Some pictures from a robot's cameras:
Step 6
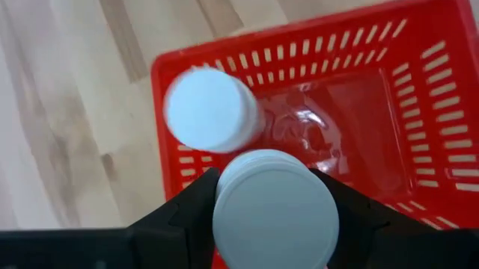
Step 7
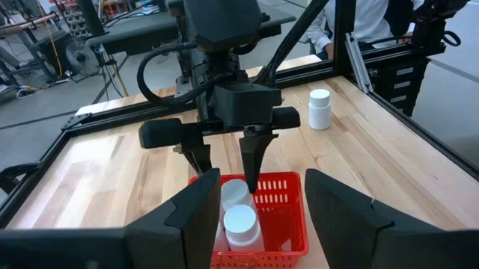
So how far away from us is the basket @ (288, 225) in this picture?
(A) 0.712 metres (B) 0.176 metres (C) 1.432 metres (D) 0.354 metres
D
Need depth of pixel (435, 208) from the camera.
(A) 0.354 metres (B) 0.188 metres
A
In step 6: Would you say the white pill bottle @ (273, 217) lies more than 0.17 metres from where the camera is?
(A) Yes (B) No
B
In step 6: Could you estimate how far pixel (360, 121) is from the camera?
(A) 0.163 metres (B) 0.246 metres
A
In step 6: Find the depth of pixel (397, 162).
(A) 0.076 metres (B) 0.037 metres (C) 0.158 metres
C
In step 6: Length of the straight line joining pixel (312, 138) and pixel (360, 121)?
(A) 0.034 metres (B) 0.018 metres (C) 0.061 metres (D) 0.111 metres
A
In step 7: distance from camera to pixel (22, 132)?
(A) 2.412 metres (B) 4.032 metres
A
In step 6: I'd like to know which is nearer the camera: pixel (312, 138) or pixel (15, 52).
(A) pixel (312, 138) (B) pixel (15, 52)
A
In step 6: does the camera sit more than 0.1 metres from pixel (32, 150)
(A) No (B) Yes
B
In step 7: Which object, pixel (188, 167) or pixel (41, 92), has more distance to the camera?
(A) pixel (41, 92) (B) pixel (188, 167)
A
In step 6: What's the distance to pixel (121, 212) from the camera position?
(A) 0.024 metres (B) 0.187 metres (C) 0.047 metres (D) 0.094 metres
B
